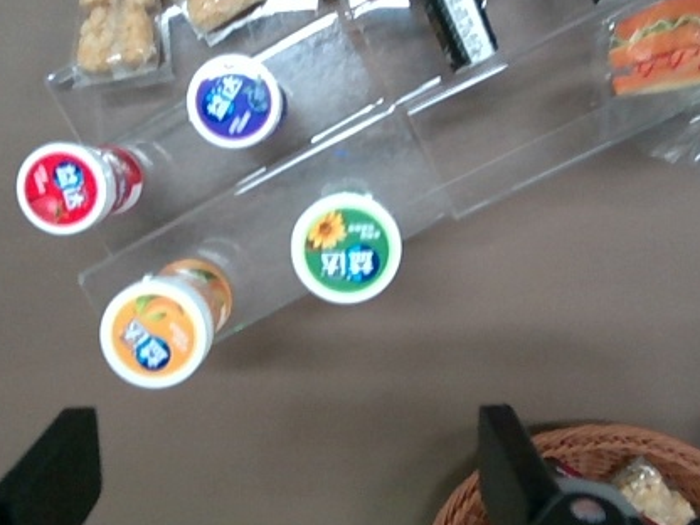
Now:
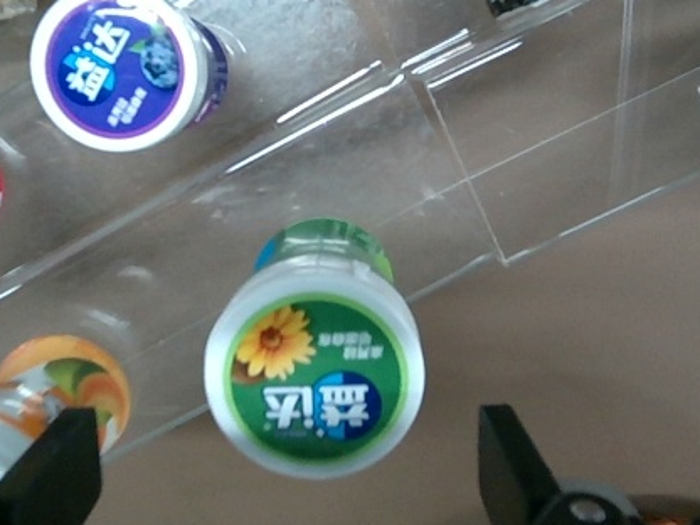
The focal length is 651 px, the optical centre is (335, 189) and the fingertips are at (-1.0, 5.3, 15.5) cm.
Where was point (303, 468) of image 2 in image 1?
[341, 295]
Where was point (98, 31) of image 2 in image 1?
[225, 81]
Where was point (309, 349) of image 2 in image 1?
[343, 233]
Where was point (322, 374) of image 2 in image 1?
[350, 246]
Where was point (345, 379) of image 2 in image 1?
[361, 248]
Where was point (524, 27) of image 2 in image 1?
[465, 78]
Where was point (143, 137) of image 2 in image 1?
[249, 139]
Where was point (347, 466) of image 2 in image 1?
[363, 295]
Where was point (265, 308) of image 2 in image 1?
[320, 215]
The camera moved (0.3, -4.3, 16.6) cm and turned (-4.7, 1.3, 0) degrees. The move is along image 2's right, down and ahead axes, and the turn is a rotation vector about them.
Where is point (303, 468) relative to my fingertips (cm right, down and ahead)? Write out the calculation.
In image 1: (341, 295)
Lens distortion: small
Without the rotation = (341, 295) rotated by (4.7, -1.3, 0) degrees = (326, 241)
Disparity in y = 241 - 468 = -227 px
Pixels from centre = 241 - 189 = 52 px
Depth = (focal length × move down - pixels from centre × move ahead) / disparity = (651 × (-4.3) - 52 × 16.6) / (-227) = (-2799.3 - 863.2) / (-227) = -3662.5 / (-227) = 16.1 cm
Right of the camera = (x - centre x) × depth / focal length = (303 - 335) × 16.1 / 651 = -0.8 cm
Down from the camera = (y - centre y) × depth / focal length = (468 - 189) × 16.1 / 651 = 6.9 cm
From the fingertips = (right, down, depth) - fingertips = (-0.8, 6.9, 16.1) - (-1.0, 5.3, 15.5) = (0.2, 1.6, 0.6) cm
Between the fingers? maybe
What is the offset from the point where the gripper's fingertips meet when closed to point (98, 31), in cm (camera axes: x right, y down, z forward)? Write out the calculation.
In image 1: (225, 81)
Lens distortion: small
Without the rotation = (225, 81) rotated by (4.7, -1.3, 0) degrees = (208, 25)
Disparity in x = 208 - 98 = 110 px
Pixels from centre = 208 - 335 = -127 px
Depth = (focal length × move right - pixels from centre × move ahead) / disparity = (651 × 0.3 - (-127) × 16.6) / 110 = (195.3 - (-2108.2)) / 110 = 2303.5 / 110 = 20.9 cm
Right of the camera = (x - centre x) × depth / focal length = (98 - 335) × 20.9 / 651 = -7.6 cm
Down from the camera = (y - centre y) × depth / focal length = (31 - 189) × 20.9 / 651 = -5.1 cm
From the fingertips = (right, down, depth) - fingertips = (-7.6, -5.1, 20.9) - (-1.0, 5.3, 15.5) = (-6.6, -10.4, 5.4) cm
Between the fingers? no
